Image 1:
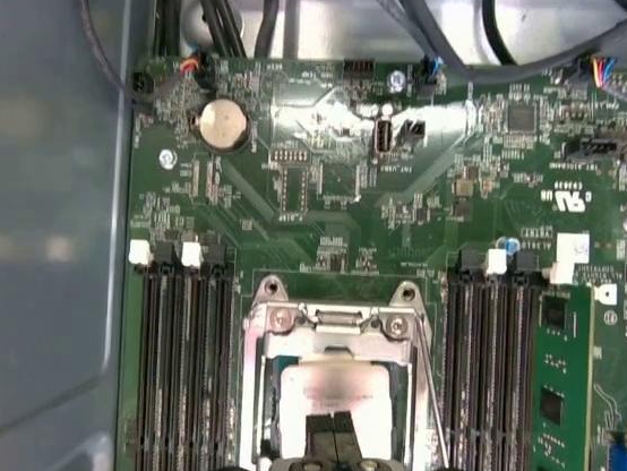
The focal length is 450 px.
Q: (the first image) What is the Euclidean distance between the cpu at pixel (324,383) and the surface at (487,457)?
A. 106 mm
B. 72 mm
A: B. 72 mm
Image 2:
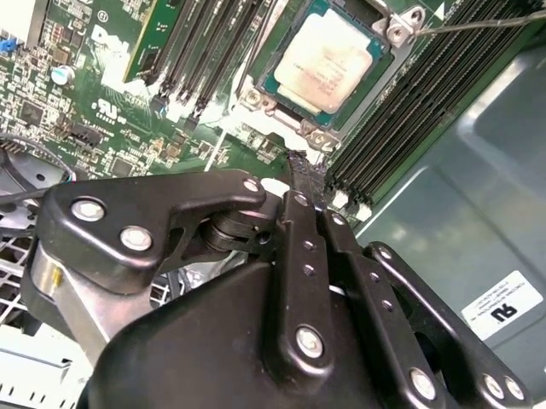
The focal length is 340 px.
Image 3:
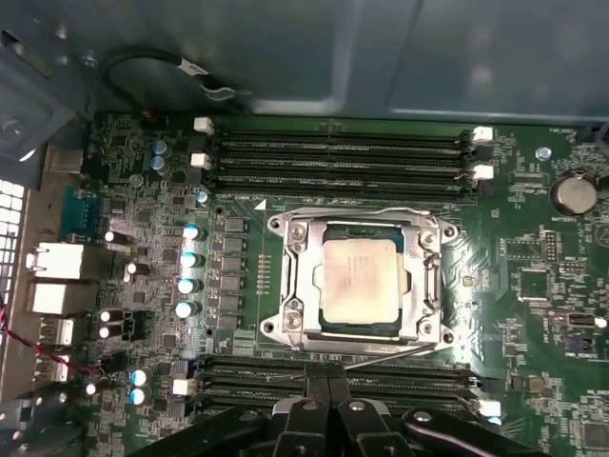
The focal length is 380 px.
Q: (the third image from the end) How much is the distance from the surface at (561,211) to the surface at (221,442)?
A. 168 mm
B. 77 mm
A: A. 168 mm
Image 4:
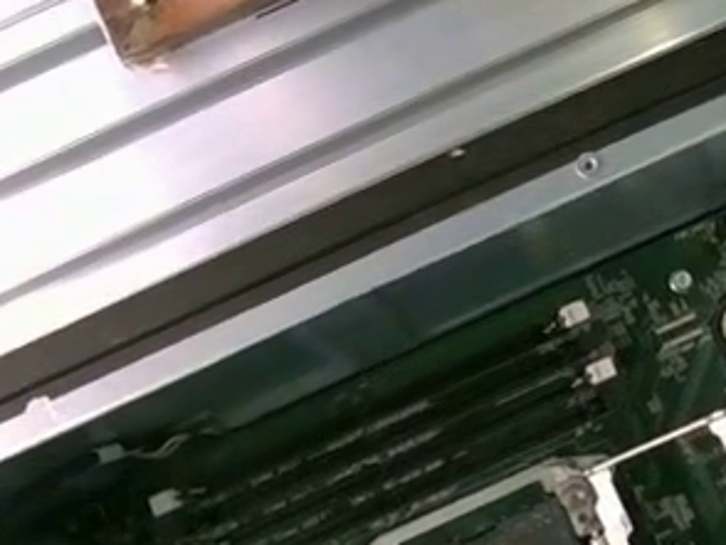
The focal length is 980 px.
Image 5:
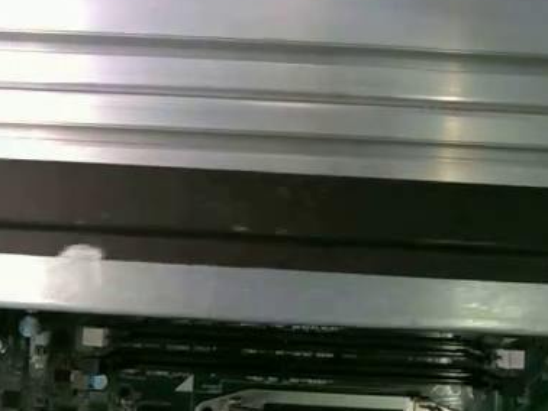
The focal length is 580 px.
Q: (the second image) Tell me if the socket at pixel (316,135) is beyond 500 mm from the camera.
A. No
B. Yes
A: A. No
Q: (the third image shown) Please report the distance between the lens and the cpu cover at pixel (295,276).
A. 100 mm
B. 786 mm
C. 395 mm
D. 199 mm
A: D. 199 mm
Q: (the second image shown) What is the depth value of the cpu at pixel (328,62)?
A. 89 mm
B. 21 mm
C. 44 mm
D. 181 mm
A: D. 181 mm
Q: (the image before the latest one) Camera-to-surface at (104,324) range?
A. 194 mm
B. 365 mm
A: A. 194 mm
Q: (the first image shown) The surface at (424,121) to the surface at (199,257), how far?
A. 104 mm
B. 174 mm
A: A. 104 mm
